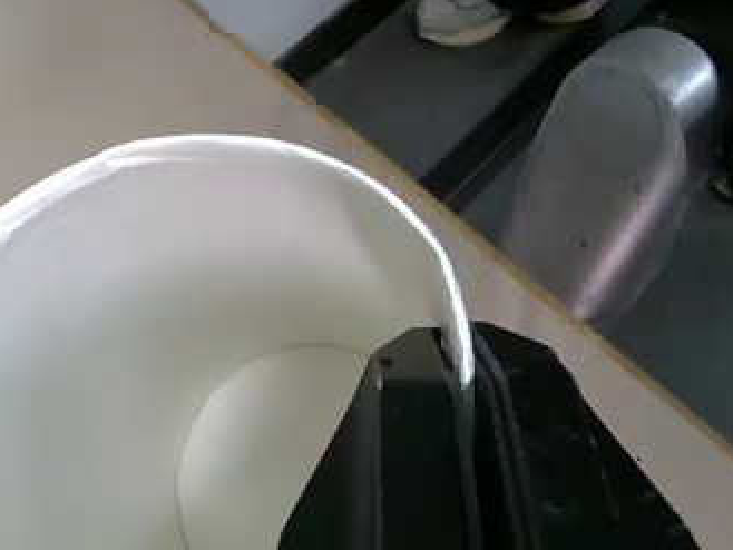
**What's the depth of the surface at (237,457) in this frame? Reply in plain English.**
It's about 14.7 centimetres away.

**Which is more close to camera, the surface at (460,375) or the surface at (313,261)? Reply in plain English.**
The surface at (460,375) is closest.

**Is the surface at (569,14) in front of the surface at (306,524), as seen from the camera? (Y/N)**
N

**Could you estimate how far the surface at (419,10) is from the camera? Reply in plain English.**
About 121.9 centimetres.

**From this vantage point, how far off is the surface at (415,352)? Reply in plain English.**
The depth is 8.4 centimetres.

